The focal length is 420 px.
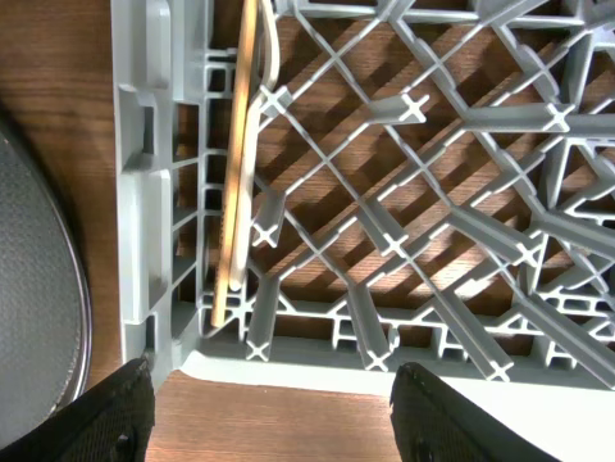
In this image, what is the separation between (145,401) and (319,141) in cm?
19.2

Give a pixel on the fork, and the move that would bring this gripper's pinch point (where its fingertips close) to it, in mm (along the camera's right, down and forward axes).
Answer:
(235,168), offset (-31, -68, 128)

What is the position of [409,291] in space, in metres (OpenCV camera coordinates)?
(0.065, 0.040, 0.277)

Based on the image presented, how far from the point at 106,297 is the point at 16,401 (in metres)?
0.117

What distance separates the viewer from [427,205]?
263mm

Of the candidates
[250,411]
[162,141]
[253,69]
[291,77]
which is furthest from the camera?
[250,411]

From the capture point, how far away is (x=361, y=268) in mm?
273

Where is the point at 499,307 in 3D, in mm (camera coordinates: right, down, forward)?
(123, 49, 278)

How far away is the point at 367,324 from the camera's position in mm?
211

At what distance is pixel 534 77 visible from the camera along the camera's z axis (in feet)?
0.719

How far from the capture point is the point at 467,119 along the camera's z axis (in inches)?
9.21

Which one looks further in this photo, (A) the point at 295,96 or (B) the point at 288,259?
(B) the point at 288,259

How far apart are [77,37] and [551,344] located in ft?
1.127

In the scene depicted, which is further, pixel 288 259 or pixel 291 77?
pixel 288 259

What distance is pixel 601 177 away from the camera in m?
0.245

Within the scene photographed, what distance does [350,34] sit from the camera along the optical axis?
234mm

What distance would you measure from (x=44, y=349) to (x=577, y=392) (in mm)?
353

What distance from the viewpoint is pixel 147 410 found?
9.0 cm
